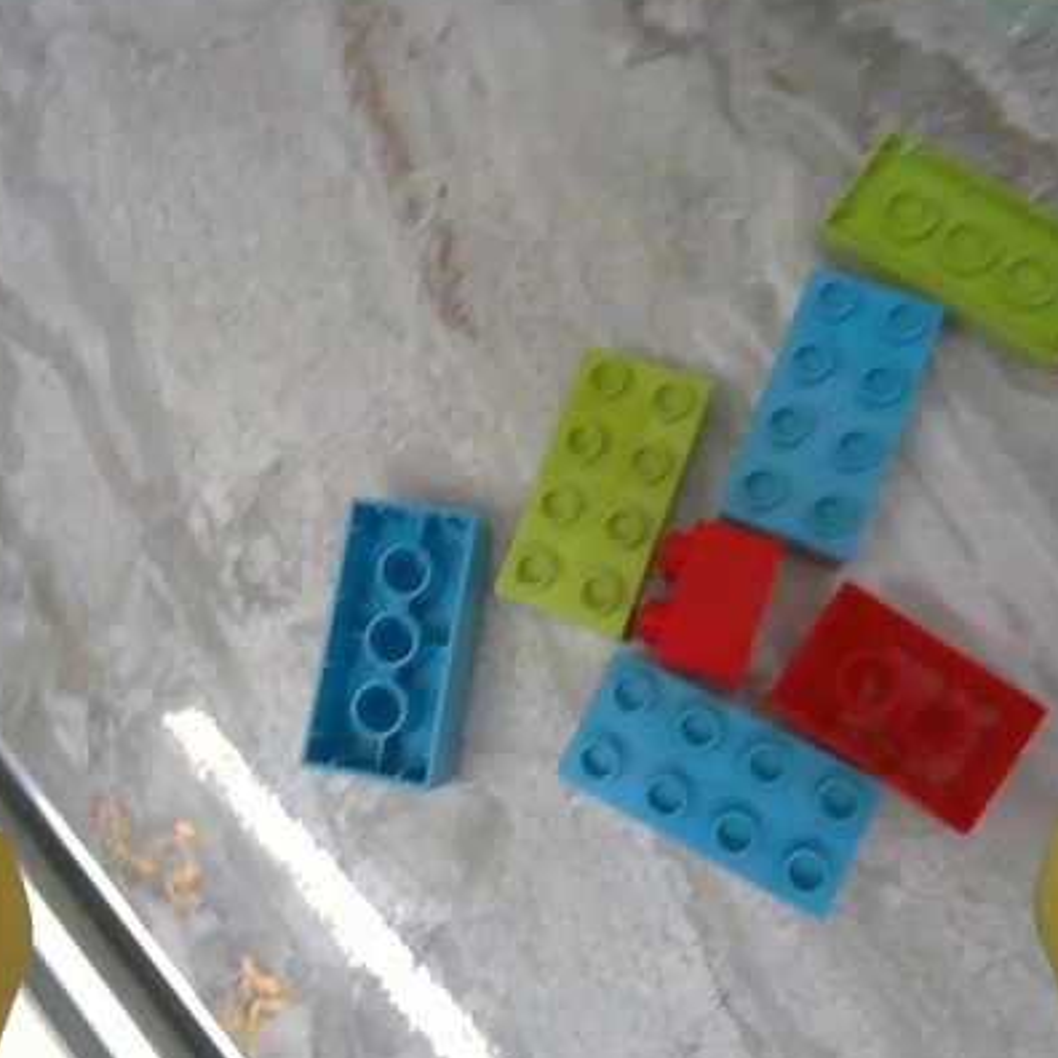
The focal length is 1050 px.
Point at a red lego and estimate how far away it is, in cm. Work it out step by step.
Location: (880, 690)
Opposite edges: (802, 641), (1004, 771)
Size in the image = √((1004 - 802)² + (771 - 641)²) = 240 px
Actual size ≈ 4.8 cm
Depth = focal length × actual size / size in the image = 1050 × 4.8 / 240 = 21.0 cm
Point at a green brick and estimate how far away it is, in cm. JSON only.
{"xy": [923, 220], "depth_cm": 25.5}
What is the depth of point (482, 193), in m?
0.288
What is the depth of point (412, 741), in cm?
24.6
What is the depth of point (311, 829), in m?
0.258
